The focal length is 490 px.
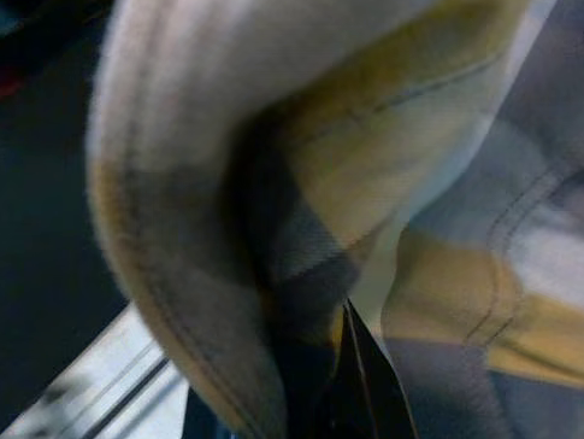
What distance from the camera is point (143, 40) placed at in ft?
0.201

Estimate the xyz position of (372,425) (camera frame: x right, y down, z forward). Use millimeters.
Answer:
(11, 28, 66)

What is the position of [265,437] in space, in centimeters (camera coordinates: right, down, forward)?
(-0.3, 2.8, 6.2)

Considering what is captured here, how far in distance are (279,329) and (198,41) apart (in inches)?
1.61

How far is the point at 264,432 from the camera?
0.204ft

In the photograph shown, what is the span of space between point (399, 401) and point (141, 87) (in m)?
0.056

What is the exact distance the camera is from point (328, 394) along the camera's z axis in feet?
0.218

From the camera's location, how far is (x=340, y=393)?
67 millimetres

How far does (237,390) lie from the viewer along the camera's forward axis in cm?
6.1

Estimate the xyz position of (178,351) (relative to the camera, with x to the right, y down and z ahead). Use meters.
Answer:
(-0.014, 0.016, 0.059)

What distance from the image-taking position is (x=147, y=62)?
6.2 centimetres

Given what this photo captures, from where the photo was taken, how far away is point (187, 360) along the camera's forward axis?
6.0 cm

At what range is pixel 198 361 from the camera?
6.0cm

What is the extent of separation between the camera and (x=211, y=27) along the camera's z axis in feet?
0.220
